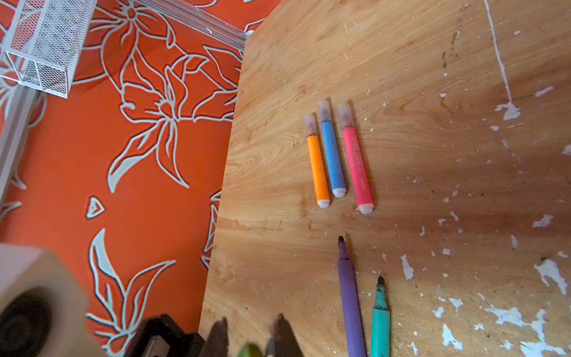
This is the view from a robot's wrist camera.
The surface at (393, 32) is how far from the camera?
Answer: 35.2 cm
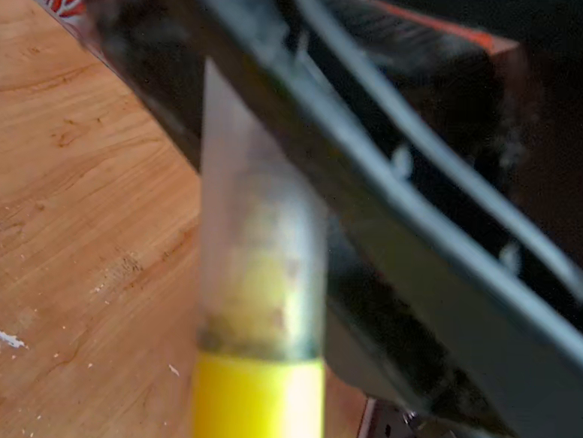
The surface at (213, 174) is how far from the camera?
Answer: 5.7 cm
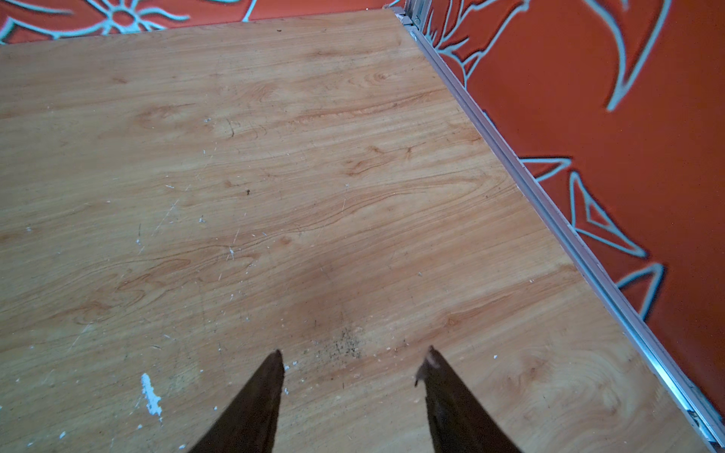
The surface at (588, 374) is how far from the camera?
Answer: 20.8 cm
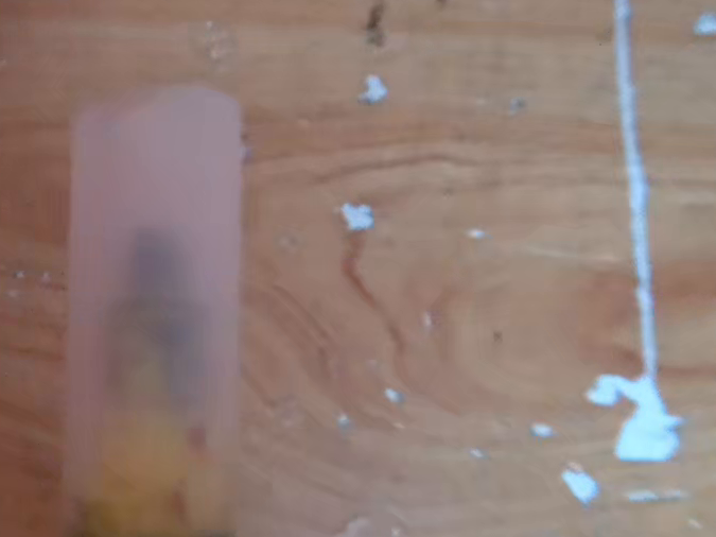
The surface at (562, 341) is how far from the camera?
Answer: 13.2 cm
